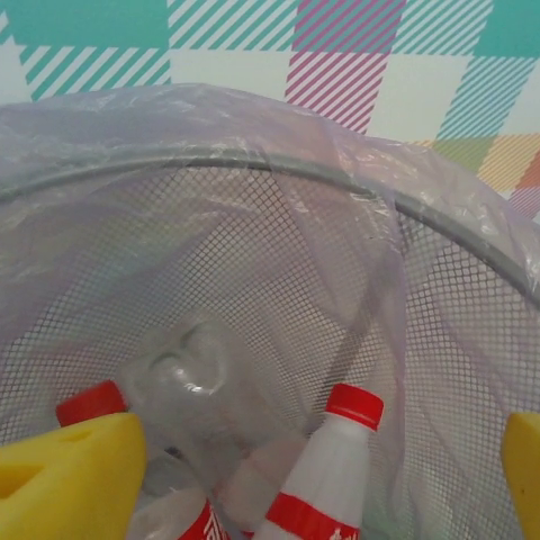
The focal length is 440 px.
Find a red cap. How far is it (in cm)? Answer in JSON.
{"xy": [350, 402], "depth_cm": 23.5}
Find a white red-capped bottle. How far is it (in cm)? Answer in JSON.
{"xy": [317, 505], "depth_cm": 20.4}
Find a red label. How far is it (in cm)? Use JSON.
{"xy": [289, 512], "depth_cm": 20.6}
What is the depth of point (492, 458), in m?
0.193
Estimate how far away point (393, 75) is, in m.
0.378
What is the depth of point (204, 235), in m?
0.193
